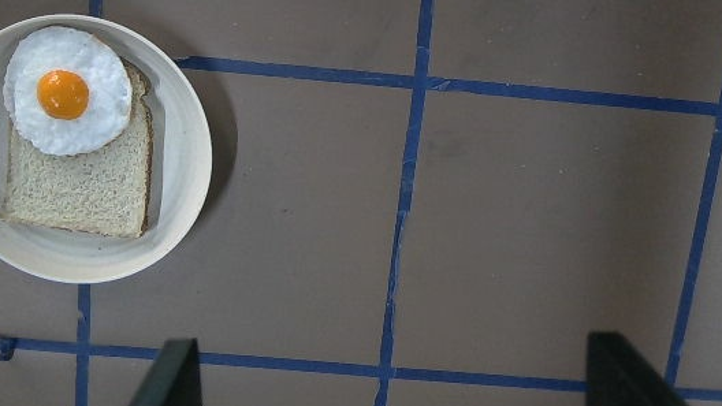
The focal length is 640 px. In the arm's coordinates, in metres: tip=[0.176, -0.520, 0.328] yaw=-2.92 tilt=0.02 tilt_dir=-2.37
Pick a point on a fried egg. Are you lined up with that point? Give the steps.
Fried egg: at (67, 92)
Going straight down, the gripper lands at: (350, 153)
Gap right in the image ≈ -0.198 m
Gap up in the image ≈ 0.054 m
Image right, in the arm's axes = (cos(yaw), sin(yaw)) = (cos(-2.92), sin(-2.92)) = (-0.976, -0.220)
Image up, in the arm's axes = (-sin(yaw), cos(yaw)) = (0.220, -0.976)
Move = gap right · image right + gap up · image up = -0.198 · (-0.976, -0.220) + 0.054 · (0.220, -0.976) = (0.205, -0.009) m
Target = tip + move = (0.176, -0.520) + (0.205, -0.009) = (0.381, -0.529) m
Distance to move = √(0.205² + (-0.009)²) = 0.205 m
Lined up (within 0.02 m)? 0.205 ≥ 0.02, so no
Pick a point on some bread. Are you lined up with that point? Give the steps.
Bread: at (95, 192)
Going straight down, the gripper lands at: (350, 153)
Gap right in the image ≈ -0.190 m
Gap up in the image ≈ -0.021 m
Image right, in the arm's axes = (cos(yaw), sin(yaw)) = (cos(-2.92), sin(-2.92)) = (-0.976, -0.220)
Image up, in the arm's axes = (-sin(yaw), cos(yaw)) = (0.220, -0.976)
Move = gap right · image right + gap up · image up = -0.190 · (-0.976, -0.220) + (-0.021) · (0.220, -0.976) = (0.181, 0.062) m
Target = tip + move = (0.176, -0.520) + (0.181, 0.062) = (0.357, -0.458) m
Distance to move = √(0.181² + 0.062²) = 0.191 m
Lined up (within 0.02 m)? 0.191 ≥ 0.02, so no
